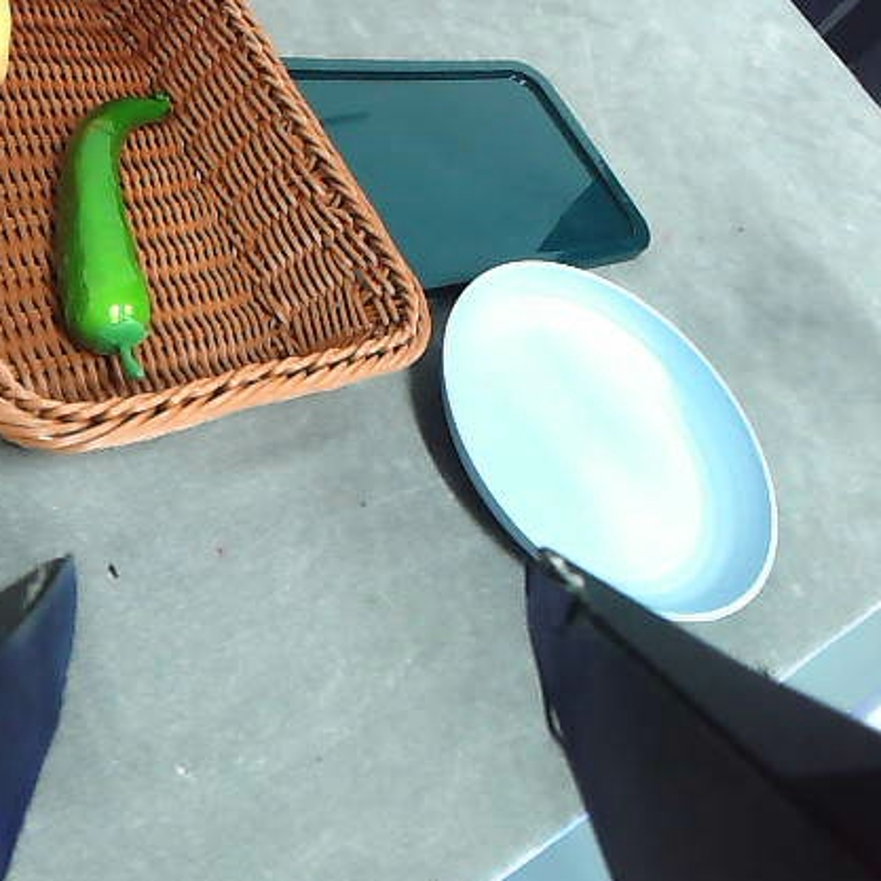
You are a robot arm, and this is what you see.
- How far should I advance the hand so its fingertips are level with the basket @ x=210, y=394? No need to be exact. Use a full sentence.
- Projected onto the approach axis, the distance from the fingertips to the basket comes to 18 centimeters.
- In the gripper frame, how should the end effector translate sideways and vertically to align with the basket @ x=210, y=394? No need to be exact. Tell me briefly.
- Shift 3 centimeters left and 4 centimeters down.
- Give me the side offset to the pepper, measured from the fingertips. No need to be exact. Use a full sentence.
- With respect to the gripper tips, the lateral displacement of the pepper is 8 centimeters left.
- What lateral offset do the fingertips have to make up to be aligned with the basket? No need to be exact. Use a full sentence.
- The side-to-side move that centers the gripper on the basket is 3 centimeters left.
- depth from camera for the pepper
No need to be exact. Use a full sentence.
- The pepper has a depth from the camera of 36 centimeters.
